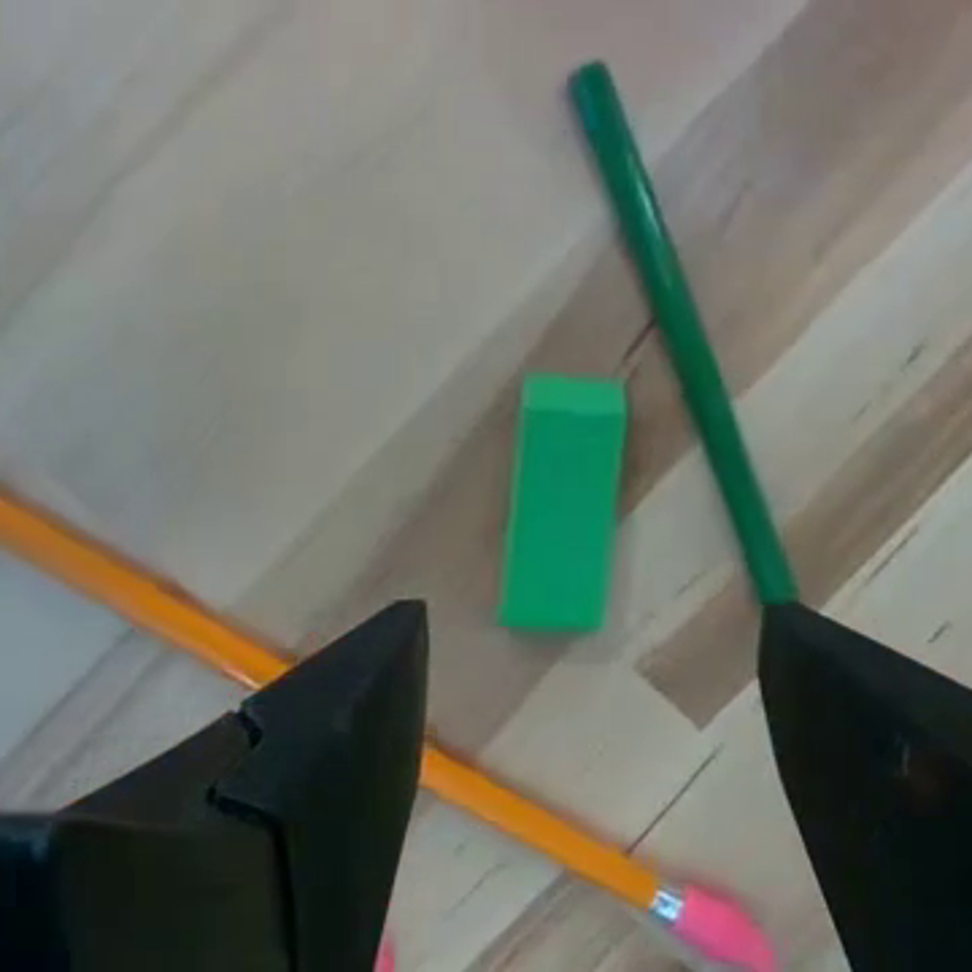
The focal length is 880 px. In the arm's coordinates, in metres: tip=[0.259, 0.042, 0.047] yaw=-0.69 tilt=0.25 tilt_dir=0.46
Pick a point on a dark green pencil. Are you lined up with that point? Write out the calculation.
Dark green pencil: at (684, 336)
Spot straight below the gripper: (552, 555)
Offset right in the picture ≈ 0.026 m
Offset up in the picture ≈ 0.042 m
Picture right, in the arm's axes = (cos(yaw), sin(yaw)) = (cos(-0.69), sin(-0.69)) = (0.771, -0.637)
Picture up, in the arm's axes = (-sin(yaw), cos(yaw)) = (0.637, 0.771)
Move = offset right · picture right + offset up · picture up = 0.026 · (0.771, -0.637) + 0.042 · (0.637, 0.771) = (0.047, 0.016) m
New position = tip + move = (0.259, 0.042) + (0.047, 0.016) = (0.306, 0.058) m
Length of the move = √(0.047² + 0.016²) = 0.050 m
Lined up (within 0.02 m)? 0.050 ≥ 0.02, so no
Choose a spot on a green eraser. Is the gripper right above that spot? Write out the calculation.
Green eraser: at (565, 506)
Spot straight below the gripper: (552, 555)
Offset right in the picture ≈ 0.002 m
Offset up in the picture ≈ 0.010 m
Picture right, in the arm's axes = (cos(yaw), sin(yaw)) = (cos(-0.69), sin(-0.69)) = (0.771, -0.637)
Picture up, in the arm's axes = (-sin(yaw), cos(yaw)) = (0.637, 0.771)
Move = offset right · picture right + offset up · picture up = 0.002 · (0.771, -0.637) + 0.010 · (0.637, 0.771) = (0.008, 0.006) m
New position = tip + move = (0.259, 0.042) + (0.008, 0.006) = (0.267, 0.048) m
Length of the move = √(0.008² + 0.006²) = 0.010 m
Lined up (within 0.02 m)? 0.010 < 0.02, so yes
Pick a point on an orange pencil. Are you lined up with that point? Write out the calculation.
Orange pencil: at (203, 622)
Spot straight below the gripper: (552, 555)
Offset right in the picture ≈ -0.067 m
Offset up in the picture ≈ -0.012 m
Picture right, in the arm's axes = (cos(yaw), sin(yaw)) = (cos(-0.69), sin(-0.69)) = (0.771, -0.637)
Picture up, in the arm's axes = (-sin(yaw), cos(yaw)) = (0.637, 0.771)
Move = offset right · picture right + offset up · picture up = -0.067 · (0.771, -0.637) + (-0.012) · (0.637, 0.771) = (-0.059, 0.033) m
New position = tip + move = (0.259, 0.042) + (-0.059, 0.033) = (0.200, 0.075) m
Length of the move = √((-0.059)² + 0.033²) = 0.068 m
Lined up (within 0.02 m)? 0.068 ≥ 0.02, so no
